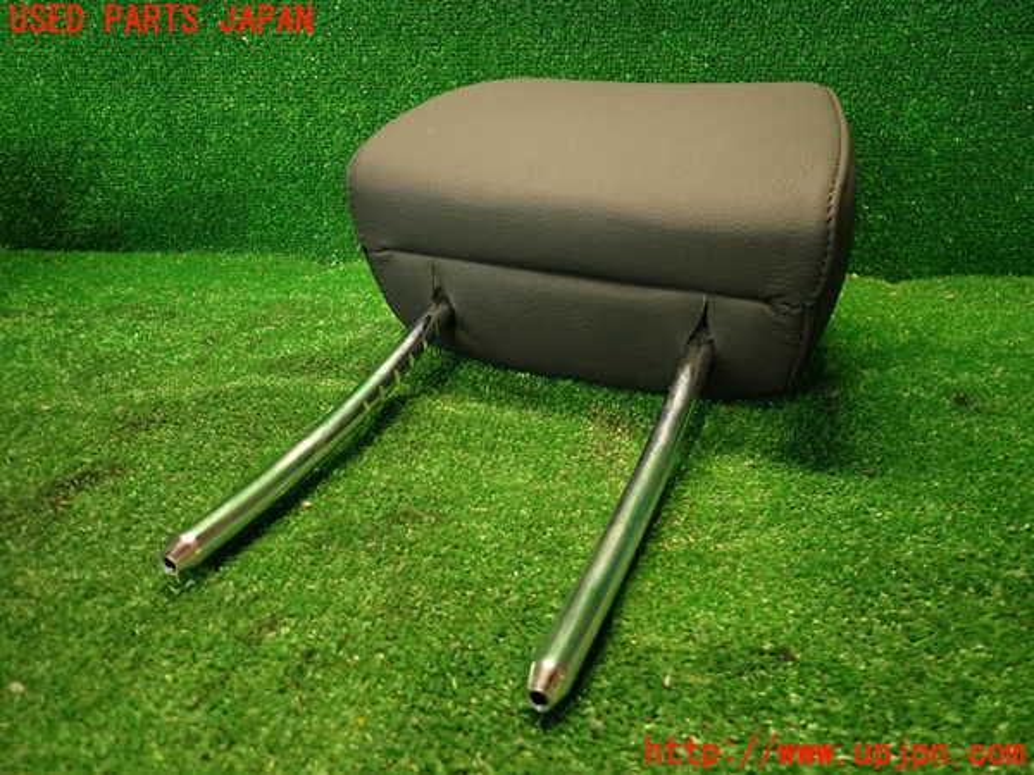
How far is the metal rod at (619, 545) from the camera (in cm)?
29.1
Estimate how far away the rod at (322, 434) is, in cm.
34.6
